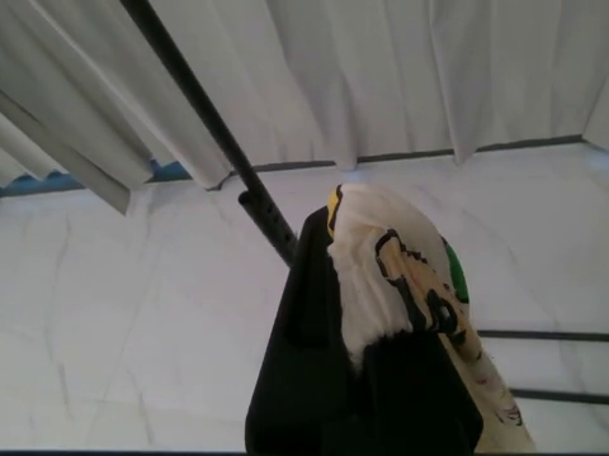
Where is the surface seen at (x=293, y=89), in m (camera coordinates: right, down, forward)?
(-0.034, -0.437, 1.298)

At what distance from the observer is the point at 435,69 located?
1187 mm

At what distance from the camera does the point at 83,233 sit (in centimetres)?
180.1

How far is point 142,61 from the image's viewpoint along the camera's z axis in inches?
49.74

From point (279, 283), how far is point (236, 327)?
19.8 cm

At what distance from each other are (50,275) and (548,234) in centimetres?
187.0

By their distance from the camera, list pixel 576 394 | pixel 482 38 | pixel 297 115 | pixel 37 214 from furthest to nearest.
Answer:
pixel 37 214 > pixel 297 115 > pixel 482 38 > pixel 576 394

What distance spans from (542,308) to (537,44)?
0.698 m

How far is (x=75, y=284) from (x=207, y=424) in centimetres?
87.9

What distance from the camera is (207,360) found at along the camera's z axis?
4.238 feet

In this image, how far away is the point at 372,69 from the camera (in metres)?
1.239

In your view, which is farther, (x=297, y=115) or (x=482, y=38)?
(x=297, y=115)

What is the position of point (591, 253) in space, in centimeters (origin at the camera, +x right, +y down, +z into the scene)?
(76.9, 7.0, 109.8)

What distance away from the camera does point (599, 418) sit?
0.904 meters

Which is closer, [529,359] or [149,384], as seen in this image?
[529,359]

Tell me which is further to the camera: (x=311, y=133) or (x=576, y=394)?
(x=311, y=133)

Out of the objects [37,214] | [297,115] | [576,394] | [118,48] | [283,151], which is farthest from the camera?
[37,214]

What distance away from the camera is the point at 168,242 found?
1613mm

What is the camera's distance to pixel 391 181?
1.414m

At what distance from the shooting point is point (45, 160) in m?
1.912

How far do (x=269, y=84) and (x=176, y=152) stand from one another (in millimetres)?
445

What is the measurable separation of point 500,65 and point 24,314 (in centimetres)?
193.9

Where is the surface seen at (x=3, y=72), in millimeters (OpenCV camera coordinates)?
(-1027, -530, 1384)
